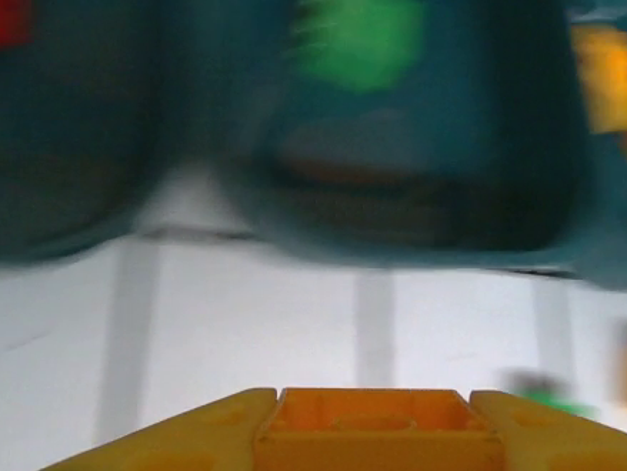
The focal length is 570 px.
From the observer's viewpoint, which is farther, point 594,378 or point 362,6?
point 594,378

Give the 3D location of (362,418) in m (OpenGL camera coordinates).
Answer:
(0.008, -0.028, -0.087)

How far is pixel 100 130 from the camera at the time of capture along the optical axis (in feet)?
0.737

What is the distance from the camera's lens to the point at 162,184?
0.752 feet

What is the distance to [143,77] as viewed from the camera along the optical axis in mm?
233

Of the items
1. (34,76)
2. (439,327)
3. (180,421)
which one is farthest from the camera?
(439,327)

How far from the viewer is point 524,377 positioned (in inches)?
10.36

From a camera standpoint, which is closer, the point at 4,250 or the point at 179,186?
the point at 4,250

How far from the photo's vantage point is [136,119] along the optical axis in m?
0.229

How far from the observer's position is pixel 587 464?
2.70 inches

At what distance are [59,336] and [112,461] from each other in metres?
0.149

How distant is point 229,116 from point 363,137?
2.50 inches

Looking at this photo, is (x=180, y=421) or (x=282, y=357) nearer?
(x=180, y=421)

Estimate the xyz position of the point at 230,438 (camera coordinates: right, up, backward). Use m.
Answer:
(-0.011, -0.026, -0.075)

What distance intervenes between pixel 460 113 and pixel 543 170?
5.7cm

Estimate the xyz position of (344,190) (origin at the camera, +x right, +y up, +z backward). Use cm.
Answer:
(1.4, 2.0, -25.4)

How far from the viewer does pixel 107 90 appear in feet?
0.752

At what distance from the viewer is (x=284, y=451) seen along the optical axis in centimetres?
7.2

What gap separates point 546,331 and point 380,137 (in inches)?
4.98

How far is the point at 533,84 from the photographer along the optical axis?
262 millimetres

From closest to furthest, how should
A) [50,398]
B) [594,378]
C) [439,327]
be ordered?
[50,398] → [439,327] → [594,378]

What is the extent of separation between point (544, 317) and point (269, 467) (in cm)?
23.7

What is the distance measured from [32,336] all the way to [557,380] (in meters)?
0.228
